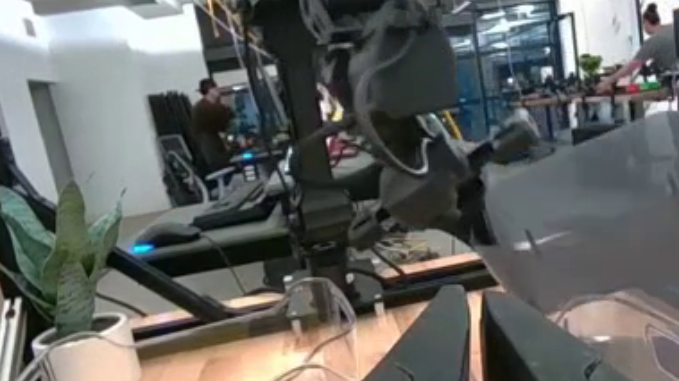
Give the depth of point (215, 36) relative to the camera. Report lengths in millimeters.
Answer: Around 5615mm
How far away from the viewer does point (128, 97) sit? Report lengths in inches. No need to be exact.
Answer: Around 223in
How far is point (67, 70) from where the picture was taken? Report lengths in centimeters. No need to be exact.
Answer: Around 568cm
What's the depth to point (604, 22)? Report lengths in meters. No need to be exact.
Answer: Around 5.11m
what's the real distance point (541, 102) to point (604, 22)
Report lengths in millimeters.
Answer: Around 967mm
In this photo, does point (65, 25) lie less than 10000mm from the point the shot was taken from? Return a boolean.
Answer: True
